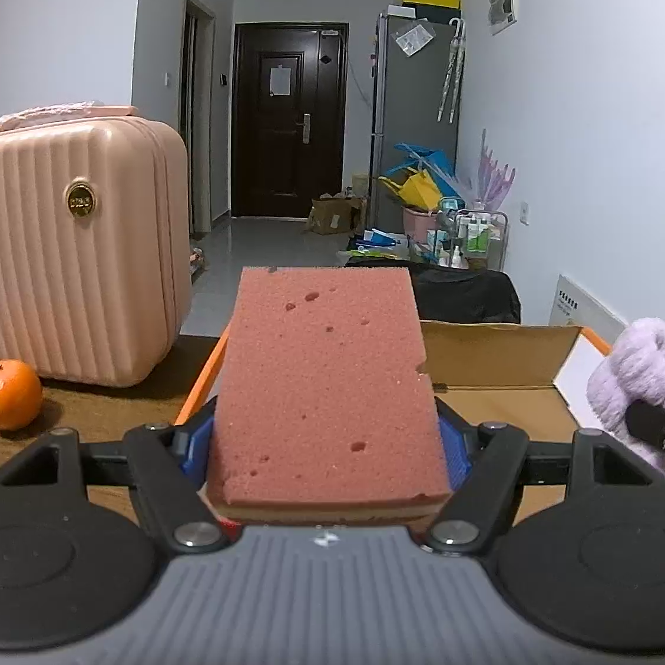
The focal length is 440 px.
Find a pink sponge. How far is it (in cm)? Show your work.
Location: (324, 374)
Edges: (218, 395), (434, 396)
Size in the image = √((434 - 218)² + (396 - 395)²) = 216 px
True size ≈ 6.8 cm
Depth = focal length × true size / size in the image = 440 × 6.8 / 216 = 13.9 cm
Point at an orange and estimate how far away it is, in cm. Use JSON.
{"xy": [8, 393], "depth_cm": 27.9}
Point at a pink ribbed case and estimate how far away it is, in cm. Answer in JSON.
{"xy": [41, 256], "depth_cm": 30.5}
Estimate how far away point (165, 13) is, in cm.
237.1
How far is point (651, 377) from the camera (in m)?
0.160
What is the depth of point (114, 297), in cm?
31.9
